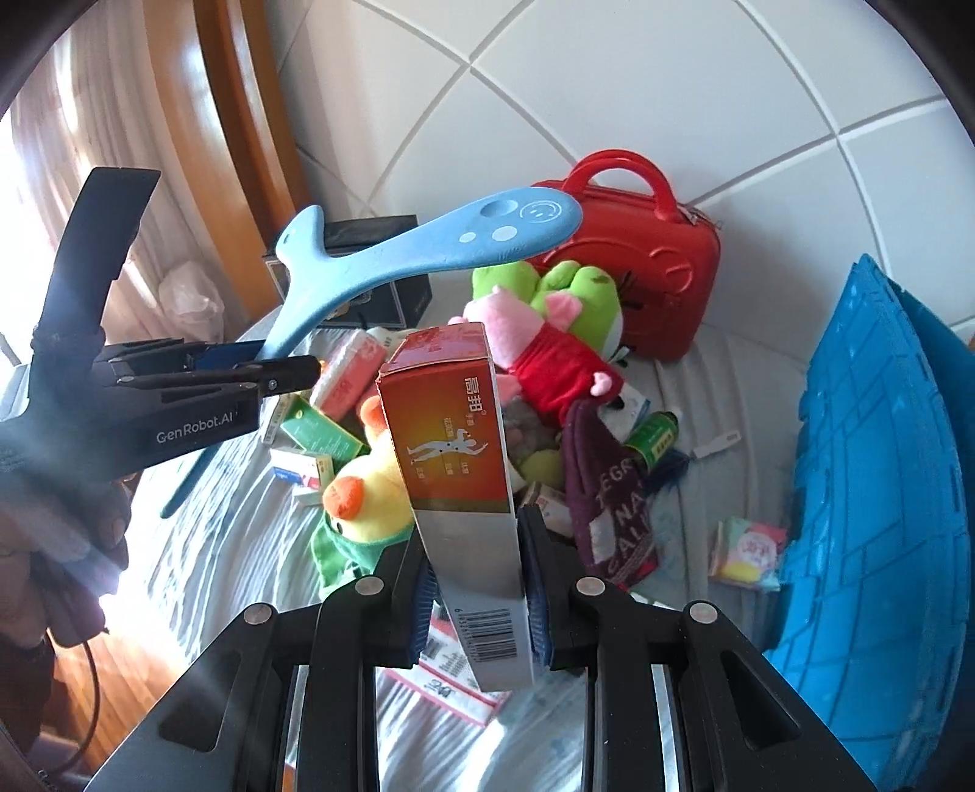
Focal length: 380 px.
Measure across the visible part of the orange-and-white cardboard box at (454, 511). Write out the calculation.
True span ≈ 2.4 cm
Opposite edges: (415, 518), (512, 502)
Span in pixels = √((512 - 415)² + (518 - 502)²) = 98 px
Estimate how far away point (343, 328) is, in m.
0.679
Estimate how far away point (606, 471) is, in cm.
32.5
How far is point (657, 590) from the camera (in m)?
0.352
